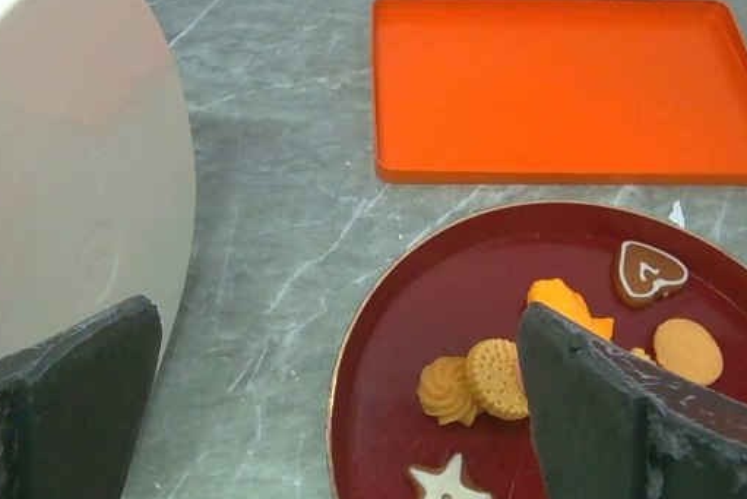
Pushed sideways the long way to the frame's border, which border does the heart hit, right or left? left
If this image were split down the middle into two tiles, which tile would lack the heart, left or right? left
